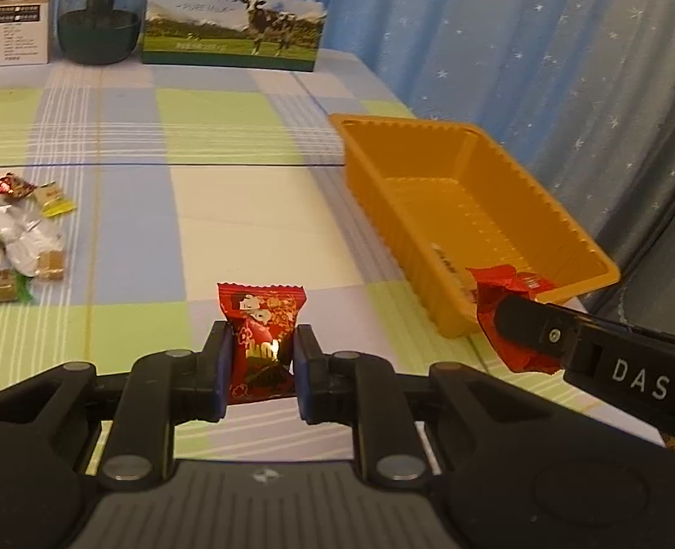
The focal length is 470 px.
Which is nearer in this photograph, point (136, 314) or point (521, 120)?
point (136, 314)

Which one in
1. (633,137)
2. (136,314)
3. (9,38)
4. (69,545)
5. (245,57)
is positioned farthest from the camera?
(633,137)

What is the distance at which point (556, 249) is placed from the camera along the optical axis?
0.45 m

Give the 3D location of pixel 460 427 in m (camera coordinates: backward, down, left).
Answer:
(-0.080, 0.028, -0.023)

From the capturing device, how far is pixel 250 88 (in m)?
0.59

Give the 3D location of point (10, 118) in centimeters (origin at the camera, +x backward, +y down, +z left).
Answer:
(-40.4, -16.7, 35.8)

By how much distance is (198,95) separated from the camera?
1.782ft

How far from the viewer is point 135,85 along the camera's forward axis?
0.52 metres

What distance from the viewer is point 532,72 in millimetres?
961

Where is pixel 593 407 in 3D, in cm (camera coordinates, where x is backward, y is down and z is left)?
(-35.7, 12.1, -22.8)

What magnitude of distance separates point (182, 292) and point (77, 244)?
0.316 ft

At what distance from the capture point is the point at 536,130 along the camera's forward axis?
3.527 ft

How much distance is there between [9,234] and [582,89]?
117.1cm

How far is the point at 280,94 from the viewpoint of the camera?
601 mm

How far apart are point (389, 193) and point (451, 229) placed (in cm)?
13.2

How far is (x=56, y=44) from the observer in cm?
55.0

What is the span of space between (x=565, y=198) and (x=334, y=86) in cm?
76.8

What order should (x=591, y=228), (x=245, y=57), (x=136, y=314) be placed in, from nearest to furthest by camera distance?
1. (x=136, y=314)
2. (x=245, y=57)
3. (x=591, y=228)

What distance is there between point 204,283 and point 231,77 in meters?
0.39

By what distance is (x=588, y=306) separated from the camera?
1.39 meters

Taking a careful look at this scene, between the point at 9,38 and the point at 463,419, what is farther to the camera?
the point at 9,38

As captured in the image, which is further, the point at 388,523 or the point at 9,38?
the point at 9,38

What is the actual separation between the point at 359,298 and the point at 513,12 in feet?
2.57
